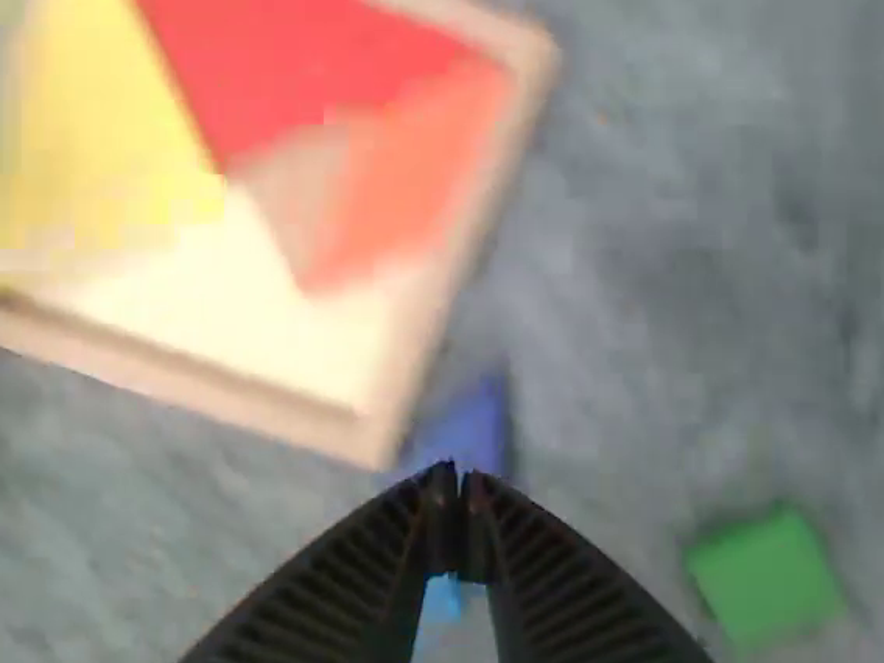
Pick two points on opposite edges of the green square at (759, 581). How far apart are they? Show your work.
True size ≈ 3.7 cm
Endpoints: (707, 604), (825, 553)
Apparent size = √((825 - 707)² + (604 - 553)²) = 129 px
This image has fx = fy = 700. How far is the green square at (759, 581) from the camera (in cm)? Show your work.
Distance = focal length × true size / apparent size = 700 × 3.7 / 129 = 20.1 cm
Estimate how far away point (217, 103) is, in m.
0.164
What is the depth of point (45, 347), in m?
0.180
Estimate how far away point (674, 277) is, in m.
0.187
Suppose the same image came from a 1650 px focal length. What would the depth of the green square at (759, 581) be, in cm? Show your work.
Distance = focal length × true size / apparent size = 1650 × 3.7 / 129 = 47.3 cm
